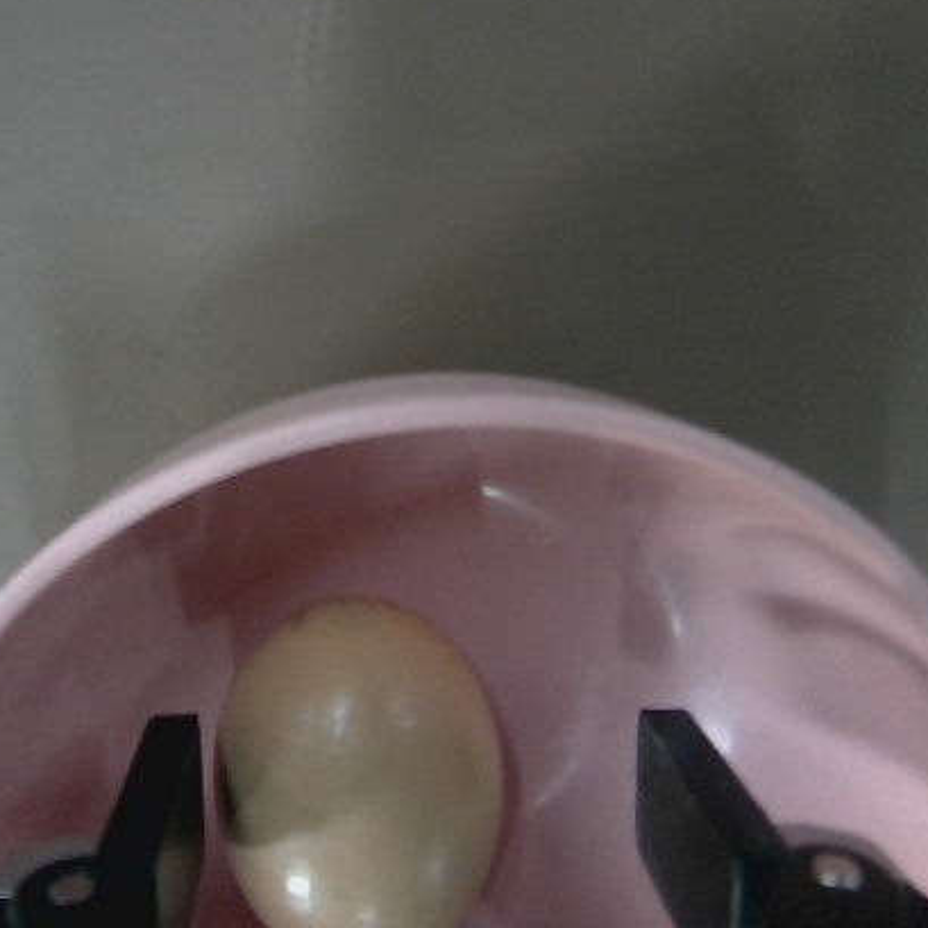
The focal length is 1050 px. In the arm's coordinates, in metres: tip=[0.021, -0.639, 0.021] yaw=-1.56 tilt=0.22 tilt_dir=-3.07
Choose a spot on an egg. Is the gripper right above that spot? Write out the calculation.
Egg: pixel (359, 756)
Where the gripper would land: (414, 763)
Offset right in the image ~ -0.009 m
Offset up in the image ~ 0.017 m
Image right, in the arm's axes = (cos(yaw), sin(yaw)) = (cos(-1.56), sin(-1.56)) = (0.011, -1.000)
Image up, in the arm's axes = (-sin(yaw), cos(yaw)) = (1.000, 0.011)
Move = offset right * image right + offset up * image up = -0.009 * (0.011, -1.000) + 0.017 * (1.000, 0.011) = (0.017, 0.009) m
Target = tip + move = (0.021, -0.639) + (0.017, 0.009) = (0.038, -0.630) m
Length of the move = sqrt(0.017**2 + 0.009**2) = 0.019 m
Lined up (within 0.02 m)? 0.019 < 0.02, so yes
